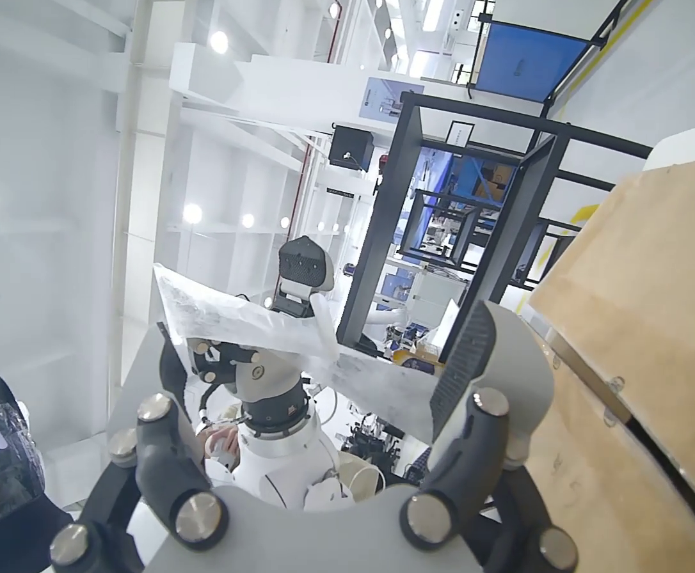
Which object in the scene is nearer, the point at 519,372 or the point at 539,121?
the point at 519,372

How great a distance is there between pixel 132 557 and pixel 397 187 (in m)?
0.905

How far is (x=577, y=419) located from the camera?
16.3 centimetres

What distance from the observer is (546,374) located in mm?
80

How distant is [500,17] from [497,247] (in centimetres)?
316.8

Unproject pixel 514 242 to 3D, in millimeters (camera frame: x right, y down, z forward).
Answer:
(378, -95, 717)

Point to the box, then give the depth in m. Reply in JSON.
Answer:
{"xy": [633, 372], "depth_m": 0.130}

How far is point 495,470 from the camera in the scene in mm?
67

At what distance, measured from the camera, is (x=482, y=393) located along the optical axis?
0.253 ft

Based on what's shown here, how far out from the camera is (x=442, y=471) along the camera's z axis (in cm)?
6.7

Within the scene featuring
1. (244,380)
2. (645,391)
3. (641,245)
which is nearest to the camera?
(645,391)

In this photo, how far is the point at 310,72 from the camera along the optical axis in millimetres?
3599

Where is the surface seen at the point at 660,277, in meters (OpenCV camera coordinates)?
(0.148, -0.004, 0.145)

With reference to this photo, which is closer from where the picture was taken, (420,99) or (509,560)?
(509,560)

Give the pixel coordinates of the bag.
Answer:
(260, 330)

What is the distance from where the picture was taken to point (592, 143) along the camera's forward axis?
2.165ft

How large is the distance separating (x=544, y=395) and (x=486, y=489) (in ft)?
0.095

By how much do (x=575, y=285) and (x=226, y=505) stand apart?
24.2 cm

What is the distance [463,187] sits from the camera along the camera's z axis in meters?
3.618
